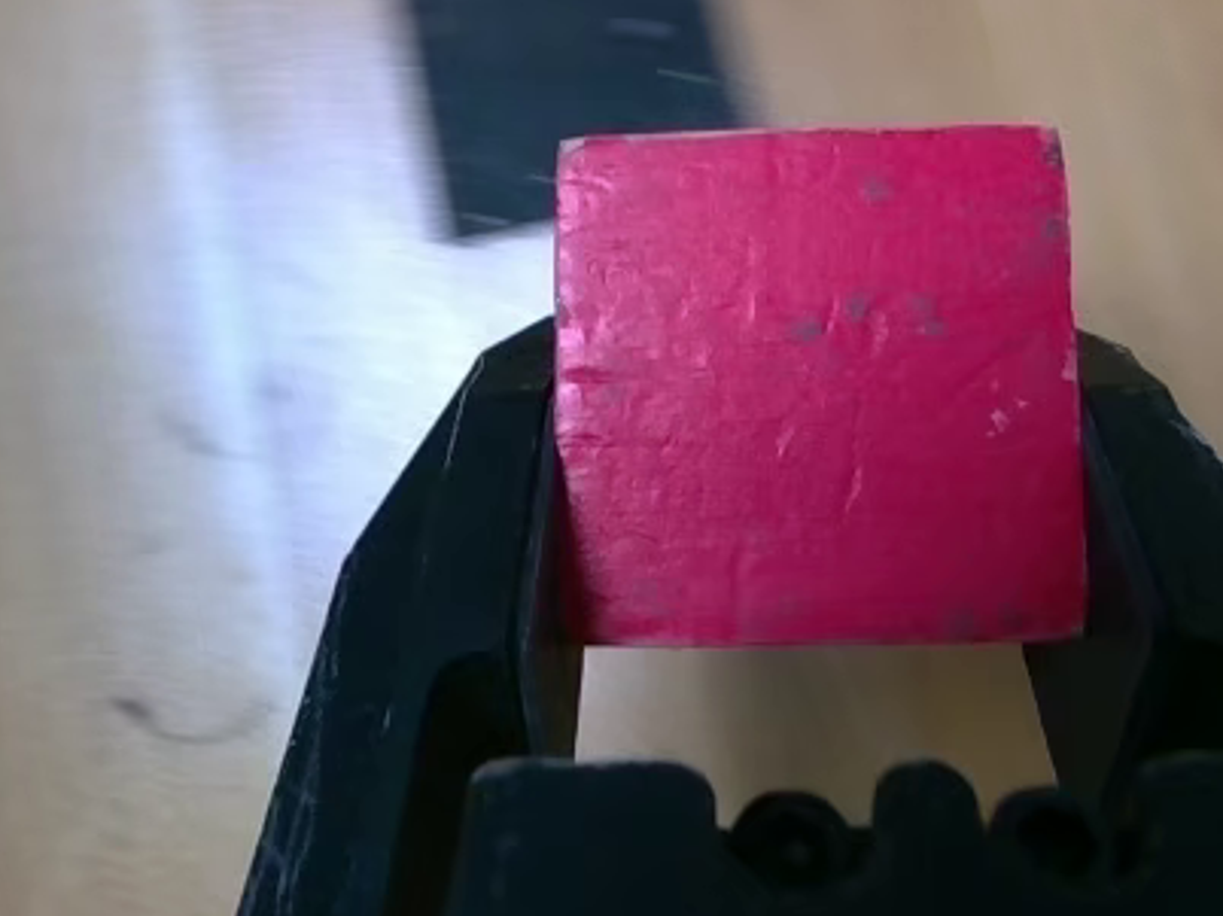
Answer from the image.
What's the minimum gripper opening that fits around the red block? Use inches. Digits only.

1.6

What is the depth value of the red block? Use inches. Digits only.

3.6

